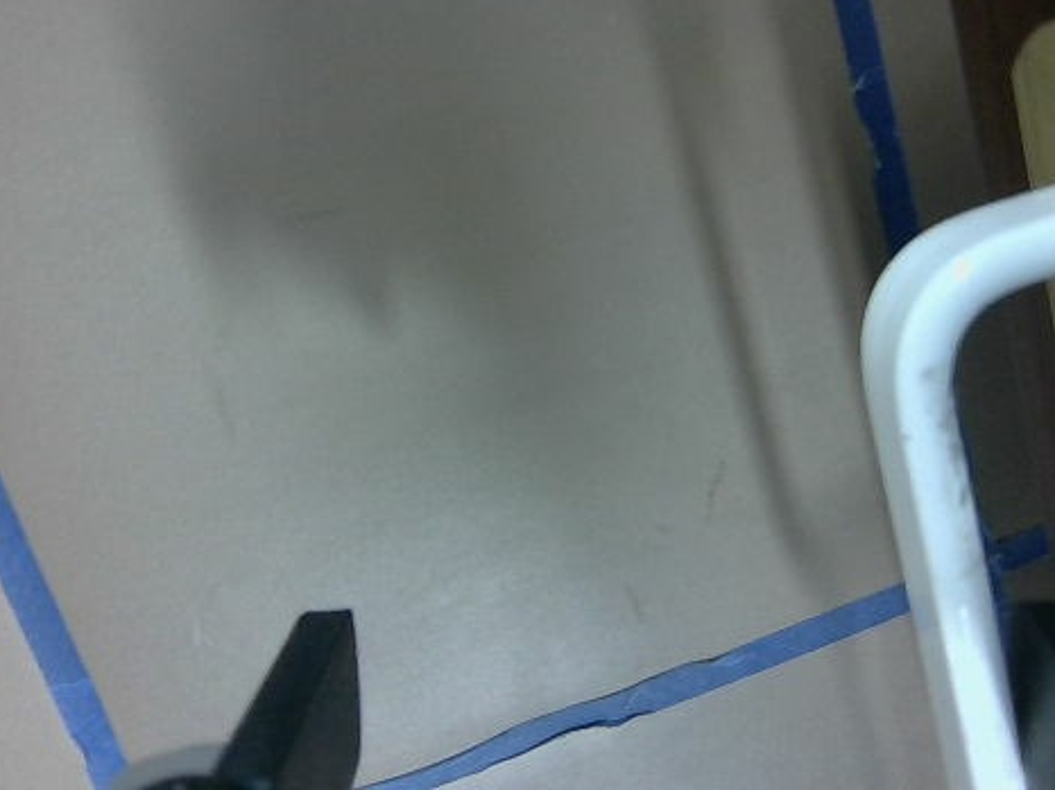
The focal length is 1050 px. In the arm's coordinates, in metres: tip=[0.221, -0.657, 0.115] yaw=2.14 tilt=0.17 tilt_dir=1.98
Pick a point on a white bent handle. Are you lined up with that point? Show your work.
White bent handle: pixel (947, 451)
Where the gripper would land: (564, 409)
Error right in the image: about 0.046 m
Error up in the image: about 0.023 m (measured in the arm's xy plane; from this camera angle, the point appears below the landing spot)
Image right, in the arm's axes = (cos(yaw), sin(yaw)) = (cos(2.14), sin(2.14)) = (-0.539, 0.842)
Image up, in the arm's axes = (-sin(yaw), cos(yaw)) = (-0.842, -0.539)
Move = error right * image right + error up * image up = 0.046 * (-0.539, 0.842) + 0.023 * (-0.842, -0.539) = (-0.044, 0.026) m
Goal = tip + move = (0.221, -0.657) + (-0.044, 0.026) = (0.177, -0.631) m
Length of the move = sqrt((-0.044)^2 + 0.026^2) = 0.051 m
Lined up (within 0.02 m)? 0.051 >= 0.02, so no
